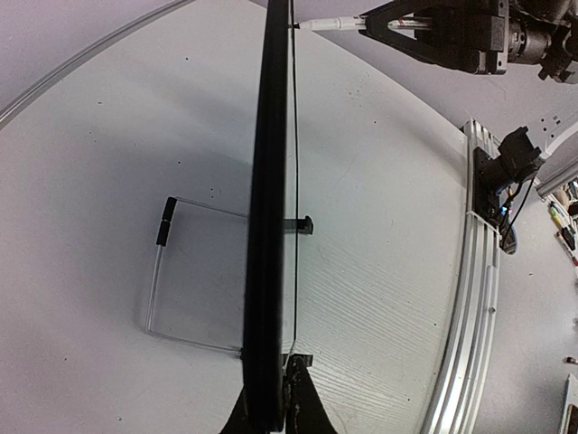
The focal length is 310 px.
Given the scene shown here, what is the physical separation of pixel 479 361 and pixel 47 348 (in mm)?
554

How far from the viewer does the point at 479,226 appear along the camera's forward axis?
0.48m

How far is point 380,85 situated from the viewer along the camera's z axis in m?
0.59

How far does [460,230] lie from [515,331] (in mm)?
217

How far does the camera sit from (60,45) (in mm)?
374

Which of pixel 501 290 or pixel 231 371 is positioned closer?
pixel 231 371

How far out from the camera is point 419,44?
0.615ft

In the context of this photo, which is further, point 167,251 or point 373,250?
point 373,250

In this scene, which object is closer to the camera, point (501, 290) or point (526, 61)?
point (526, 61)

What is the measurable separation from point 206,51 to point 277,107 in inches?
20.36

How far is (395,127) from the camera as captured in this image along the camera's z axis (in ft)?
1.76

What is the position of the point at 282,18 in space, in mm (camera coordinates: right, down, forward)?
(0, -48, 66)

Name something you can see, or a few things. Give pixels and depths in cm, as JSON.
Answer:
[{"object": "white marker", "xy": [325, 23], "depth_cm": 18.1}, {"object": "whiteboard", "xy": [203, 280], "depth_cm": 31.6}]

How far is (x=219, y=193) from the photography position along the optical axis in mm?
368

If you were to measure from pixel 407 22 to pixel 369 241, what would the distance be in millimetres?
283

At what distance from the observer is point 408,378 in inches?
12.93

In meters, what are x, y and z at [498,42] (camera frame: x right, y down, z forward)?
(0.159, -0.124, 0.163)

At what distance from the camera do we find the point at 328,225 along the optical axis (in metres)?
0.39
